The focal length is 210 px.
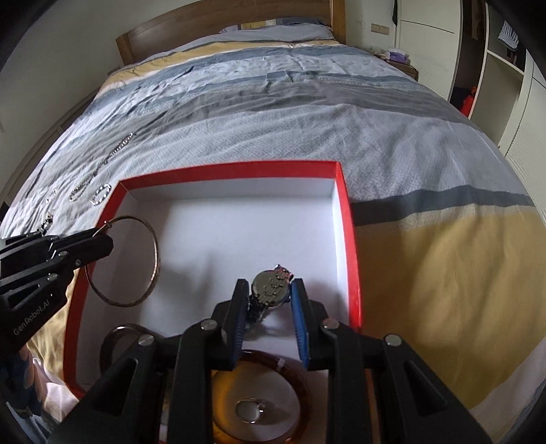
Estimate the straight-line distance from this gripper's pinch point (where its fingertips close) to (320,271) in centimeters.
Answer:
3.6

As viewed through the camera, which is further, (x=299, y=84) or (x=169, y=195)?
(x=299, y=84)

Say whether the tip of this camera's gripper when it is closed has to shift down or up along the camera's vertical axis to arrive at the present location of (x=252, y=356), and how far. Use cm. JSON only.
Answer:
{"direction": "down", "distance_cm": 3.7}

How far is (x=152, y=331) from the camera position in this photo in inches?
4.97

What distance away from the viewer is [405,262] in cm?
12.7

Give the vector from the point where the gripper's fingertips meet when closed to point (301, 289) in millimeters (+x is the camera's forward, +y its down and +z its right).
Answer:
(-26, -6, 15)

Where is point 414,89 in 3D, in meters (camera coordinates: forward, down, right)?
(0.332, -0.345, 0.354)

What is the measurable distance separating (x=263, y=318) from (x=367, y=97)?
37.8 centimetres

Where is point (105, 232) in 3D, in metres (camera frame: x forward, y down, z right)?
(0.150, 0.002, -0.151)

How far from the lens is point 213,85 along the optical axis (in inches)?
16.06

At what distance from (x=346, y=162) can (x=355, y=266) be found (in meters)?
0.127

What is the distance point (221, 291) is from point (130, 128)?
42.4cm

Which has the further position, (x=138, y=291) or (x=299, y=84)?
(x=299, y=84)

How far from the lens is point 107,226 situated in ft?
0.439

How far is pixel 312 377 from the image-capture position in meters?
0.101

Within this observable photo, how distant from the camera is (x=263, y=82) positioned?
37.2 centimetres

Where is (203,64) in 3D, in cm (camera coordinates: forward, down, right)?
(66.3, -71.4, -28.8)

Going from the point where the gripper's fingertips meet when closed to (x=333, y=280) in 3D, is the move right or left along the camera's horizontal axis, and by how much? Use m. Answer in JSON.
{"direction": "right", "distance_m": 0.042}

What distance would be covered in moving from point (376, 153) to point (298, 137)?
0.286 ft

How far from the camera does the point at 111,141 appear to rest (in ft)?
1.059

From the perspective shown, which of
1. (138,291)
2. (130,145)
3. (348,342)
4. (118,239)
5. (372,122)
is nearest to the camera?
(348,342)

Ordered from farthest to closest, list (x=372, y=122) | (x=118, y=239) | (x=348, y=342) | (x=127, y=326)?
(x=372, y=122), (x=118, y=239), (x=127, y=326), (x=348, y=342)

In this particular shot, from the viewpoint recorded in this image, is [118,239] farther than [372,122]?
No

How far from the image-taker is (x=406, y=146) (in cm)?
19.5

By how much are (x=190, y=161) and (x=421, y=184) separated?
0.810ft

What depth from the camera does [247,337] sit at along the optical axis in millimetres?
119

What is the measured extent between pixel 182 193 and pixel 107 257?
9.6 cm
